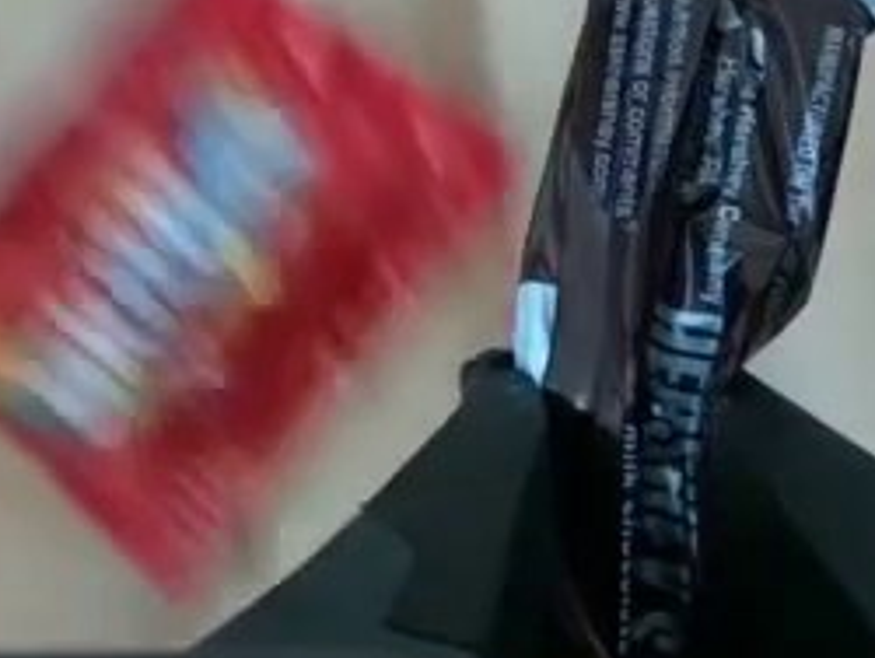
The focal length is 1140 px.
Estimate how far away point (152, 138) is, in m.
0.183
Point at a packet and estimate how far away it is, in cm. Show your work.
Pixel: (148, 309)
Endpoints: (31, 452), (380, 59)
Span in the image = √((380 - 31)² + (452 - 59)²) = 526 px
Actual span ≈ 8.1 cm
Depth = focal length · actual span / span in the image = 1140 · 8.1 / 526 = 17.6 cm
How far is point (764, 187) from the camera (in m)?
0.106
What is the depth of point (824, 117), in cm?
10.9
